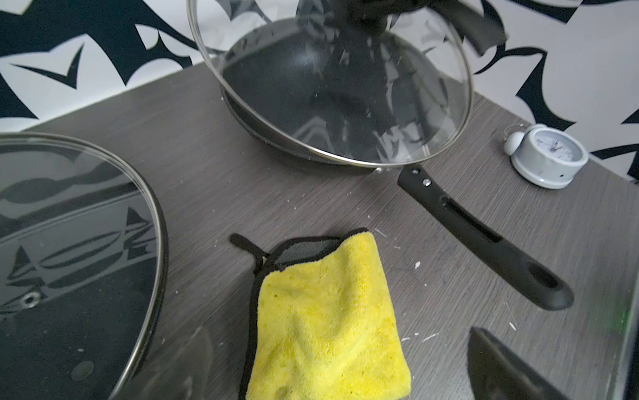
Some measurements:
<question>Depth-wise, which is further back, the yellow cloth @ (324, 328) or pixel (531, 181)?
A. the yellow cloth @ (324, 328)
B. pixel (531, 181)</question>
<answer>B</answer>
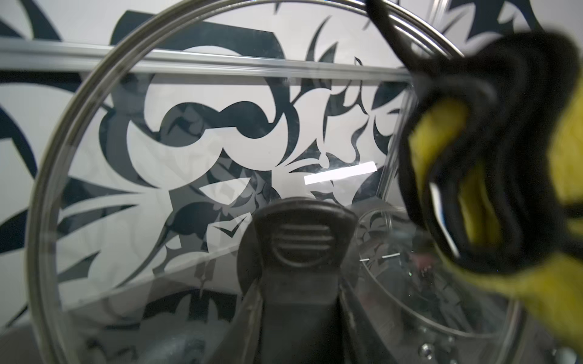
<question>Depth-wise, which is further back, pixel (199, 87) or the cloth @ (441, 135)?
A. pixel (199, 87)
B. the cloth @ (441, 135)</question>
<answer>A</answer>
